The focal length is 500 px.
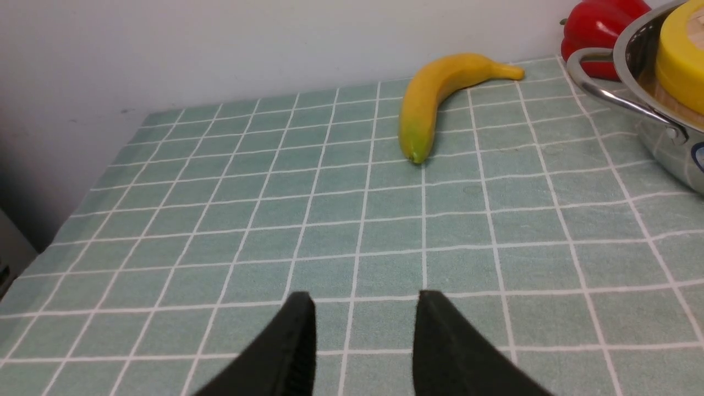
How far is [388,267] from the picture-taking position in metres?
0.34

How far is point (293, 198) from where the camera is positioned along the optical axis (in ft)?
1.38

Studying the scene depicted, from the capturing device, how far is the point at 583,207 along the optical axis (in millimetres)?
352

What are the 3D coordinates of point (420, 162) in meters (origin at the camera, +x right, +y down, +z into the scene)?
(0.056, -0.035, 0.420)

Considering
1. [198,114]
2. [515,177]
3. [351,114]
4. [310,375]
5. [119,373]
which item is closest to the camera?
[310,375]

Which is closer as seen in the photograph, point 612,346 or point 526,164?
point 612,346

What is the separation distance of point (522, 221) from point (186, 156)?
0.34 metres

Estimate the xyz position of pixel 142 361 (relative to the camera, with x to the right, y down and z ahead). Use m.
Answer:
(-0.134, 0.099, 0.316)

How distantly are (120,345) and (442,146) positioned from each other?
0.30 metres

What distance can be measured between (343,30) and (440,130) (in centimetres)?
16.3

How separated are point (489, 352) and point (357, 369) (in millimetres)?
208

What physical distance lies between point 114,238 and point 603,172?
0.40m

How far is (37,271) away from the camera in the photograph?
40.4cm

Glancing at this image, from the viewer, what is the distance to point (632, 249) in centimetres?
31.5

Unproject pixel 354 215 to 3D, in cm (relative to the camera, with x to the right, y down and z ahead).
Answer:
(0.1, 0.9, 39.0)

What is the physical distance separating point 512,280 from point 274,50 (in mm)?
371

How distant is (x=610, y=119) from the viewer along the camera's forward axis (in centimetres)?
42.7

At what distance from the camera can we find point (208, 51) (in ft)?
1.82

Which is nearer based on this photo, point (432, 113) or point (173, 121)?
point (432, 113)

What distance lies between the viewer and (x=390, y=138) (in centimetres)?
46.7

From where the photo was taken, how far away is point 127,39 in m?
0.55

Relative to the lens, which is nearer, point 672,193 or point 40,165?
point 672,193

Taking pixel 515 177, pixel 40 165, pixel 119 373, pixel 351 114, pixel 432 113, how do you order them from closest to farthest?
pixel 119 373, pixel 515 177, pixel 432 113, pixel 351 114, pixel 40 165
